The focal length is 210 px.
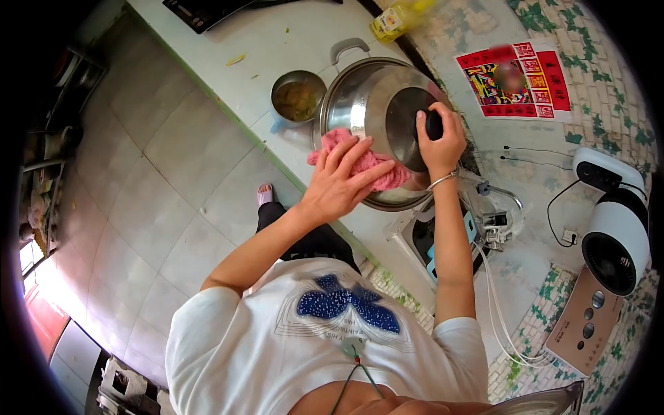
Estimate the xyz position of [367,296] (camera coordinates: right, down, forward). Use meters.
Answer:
(0.040, 0.116, 0.313)

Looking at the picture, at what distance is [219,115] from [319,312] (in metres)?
1.259

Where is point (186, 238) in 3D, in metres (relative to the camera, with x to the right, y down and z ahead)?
(-1.023, 0.119, 1.147)

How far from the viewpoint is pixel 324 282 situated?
0.315 metres

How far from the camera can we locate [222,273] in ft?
0.992

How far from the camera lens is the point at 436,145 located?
299 mm

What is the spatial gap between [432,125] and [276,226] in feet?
0.968

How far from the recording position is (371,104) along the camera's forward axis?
0.971ft

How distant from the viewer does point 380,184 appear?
1.079ft

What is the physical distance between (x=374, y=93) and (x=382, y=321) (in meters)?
0.339

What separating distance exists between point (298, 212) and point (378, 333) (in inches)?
8.56

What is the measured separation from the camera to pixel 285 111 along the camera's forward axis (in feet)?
1.508

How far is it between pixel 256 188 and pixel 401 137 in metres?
0.961

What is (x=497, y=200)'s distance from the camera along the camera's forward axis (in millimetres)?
621

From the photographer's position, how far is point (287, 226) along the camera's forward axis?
1.079 feet

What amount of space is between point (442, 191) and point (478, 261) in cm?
95.7

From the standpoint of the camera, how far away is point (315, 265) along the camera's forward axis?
0.421m

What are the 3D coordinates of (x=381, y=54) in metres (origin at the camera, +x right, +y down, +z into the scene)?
(0.133, -0.549, 0.537)
